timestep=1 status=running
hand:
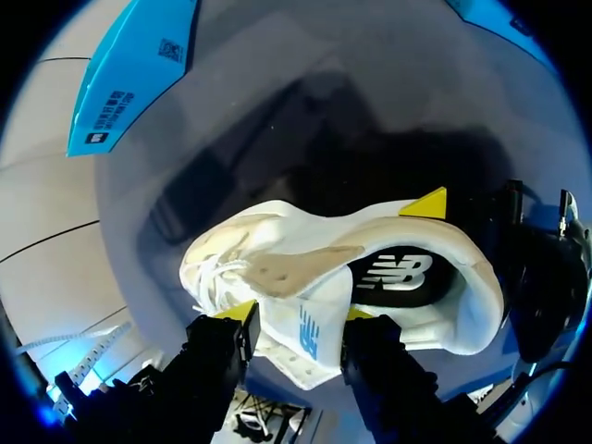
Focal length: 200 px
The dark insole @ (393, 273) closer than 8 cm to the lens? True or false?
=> False.
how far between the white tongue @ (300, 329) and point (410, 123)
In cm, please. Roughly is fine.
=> Going straight from the white tongue @ (300, 329) to point (410, 123) covers 18 cm.
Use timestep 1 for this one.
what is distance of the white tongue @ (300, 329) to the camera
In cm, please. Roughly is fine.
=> The white tongue @ (300, 329) has a depth from the camera of 9 cm.
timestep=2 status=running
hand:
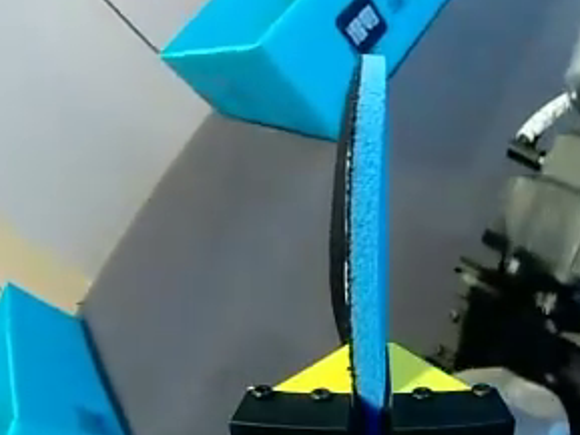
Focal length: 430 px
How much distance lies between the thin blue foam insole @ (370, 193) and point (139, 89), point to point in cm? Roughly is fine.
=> The 3D distance between the thin blue foam insole @ (370, 193) and point (139, 89) comes to 155 cm.
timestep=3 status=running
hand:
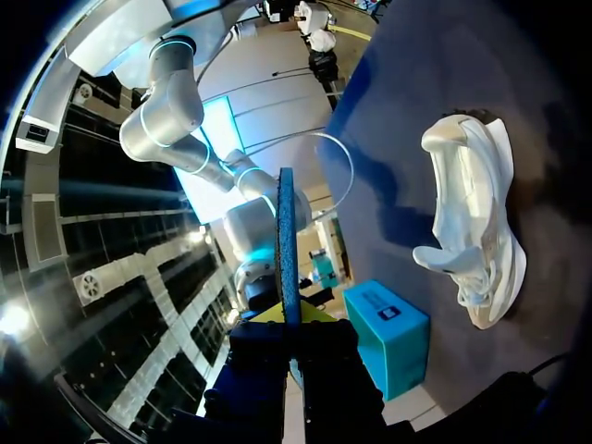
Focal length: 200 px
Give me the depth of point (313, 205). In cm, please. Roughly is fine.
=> Point (313, 205) sits 228 cm from the camera.
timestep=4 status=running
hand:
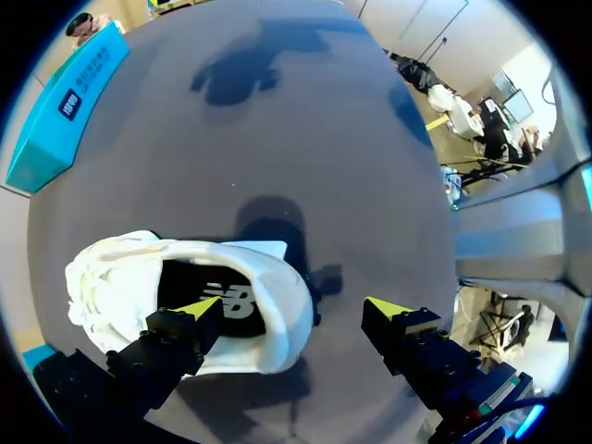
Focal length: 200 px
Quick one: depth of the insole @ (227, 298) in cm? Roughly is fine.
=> Along the camera's viewing axis, the insole @ (227, 298) is 14 cm out.
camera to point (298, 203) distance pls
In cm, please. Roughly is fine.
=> Measured from the camera, point (298, 203) is 20 cm away.
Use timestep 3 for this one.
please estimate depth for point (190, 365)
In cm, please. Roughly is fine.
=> The depth at point (190, 365) is 361 cm.
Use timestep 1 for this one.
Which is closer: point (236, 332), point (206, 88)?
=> From the camera's viewpoint, the closer of point (236, 332) and point (206, 88) is point (236, 332).
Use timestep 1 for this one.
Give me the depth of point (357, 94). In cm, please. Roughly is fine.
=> The distance between the lens and point (357, 94) is 14 cm.
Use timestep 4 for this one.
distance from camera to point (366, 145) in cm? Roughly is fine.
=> The depth at point (366, 145) is 22 cm.
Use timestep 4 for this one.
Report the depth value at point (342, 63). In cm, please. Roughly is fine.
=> The camera sees point (342, 63) at a depth of 25 cm.
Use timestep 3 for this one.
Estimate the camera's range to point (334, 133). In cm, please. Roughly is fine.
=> Along the camera's viewing axis, point (334, 133) is 67 cm out.
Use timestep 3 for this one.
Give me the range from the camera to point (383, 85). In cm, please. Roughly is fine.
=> Seen from the camera, point (383, 85) lies at a depth of 30 cm.
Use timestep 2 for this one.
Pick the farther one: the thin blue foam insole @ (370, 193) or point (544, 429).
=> When the thin blue foam insole @ (370, 193) and point (544, 429) are compared by camera distance, the farther is point (544, 429).
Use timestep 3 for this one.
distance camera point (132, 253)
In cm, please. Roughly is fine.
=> The range from the camera to point (132, 253) is 332 cm.
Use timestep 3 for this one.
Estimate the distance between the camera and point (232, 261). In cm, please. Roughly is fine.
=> Point (232, 261) has a depth from the camera of 241 cm.
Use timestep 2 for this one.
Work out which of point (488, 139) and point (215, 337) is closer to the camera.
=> Weighing point (488, 139) against point (215, 337) for camera distance, the nearer is point (488, 139).
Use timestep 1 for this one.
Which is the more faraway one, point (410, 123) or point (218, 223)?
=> Ranking point (410, 123) and point (218, 223) by depth, the farther comes out as point (218, 223).
